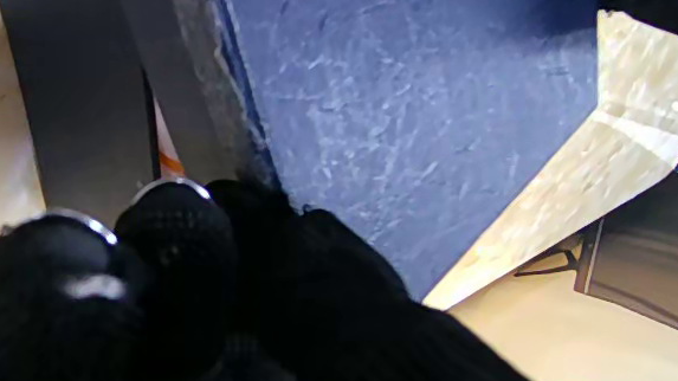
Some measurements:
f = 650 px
[request] What is the distance between the point at (186, 228) and the point at (49, 81), measured point to point?
[1] 5.4 cm [2] 8.4 cm [3] 13.2 cm [4] 20.7 cm
[reply] 3
[request] How far away does the point at (443, 85) sit from the point where this was shot?
[1] 3.6 cm [2] 1.8 cm [3] 7.2 cm [4] 14.7 cm
[reply] 4
[request] the depth at the point at (521, 344)?
[1] 35.8 cm [2] 13.0 cm [3] 21.6 cm [4] 59.6 cm
[reply] 4
[request] How far is the point at (443, 85) located from the point at (505, 307)?
[1] 26.4 cm [2] 52.6 cm
[reply] 2
[request] Can you see whether the point at (505, 307) or the point at (43, 68) is farther from the camera?
[1] the point at (43, 68) [2] the point at (505, 307)
[reply] 2
